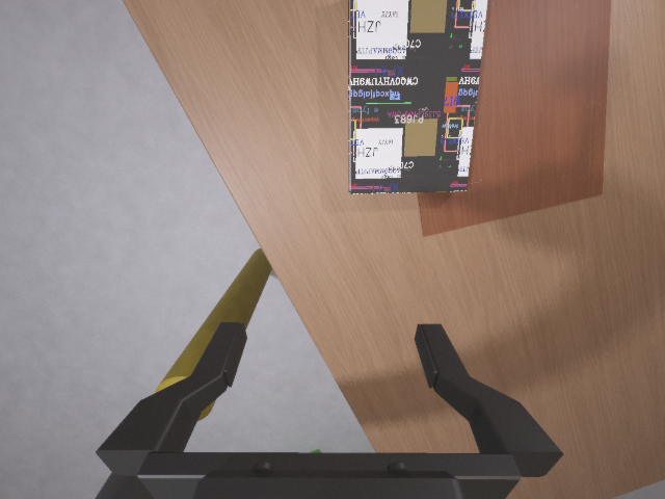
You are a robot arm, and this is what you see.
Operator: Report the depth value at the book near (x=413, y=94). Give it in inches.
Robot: Close to 13.0 inches.
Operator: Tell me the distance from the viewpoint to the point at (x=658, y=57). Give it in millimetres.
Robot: About 358 millimetres.
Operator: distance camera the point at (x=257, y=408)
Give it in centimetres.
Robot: Close to 131.1 centimetres.
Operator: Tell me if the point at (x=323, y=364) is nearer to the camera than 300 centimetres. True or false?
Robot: true
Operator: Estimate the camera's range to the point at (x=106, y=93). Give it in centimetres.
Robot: Close to 92.4 centimetres.
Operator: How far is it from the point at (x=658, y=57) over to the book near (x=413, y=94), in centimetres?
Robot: About 32.1 centimetres apart.
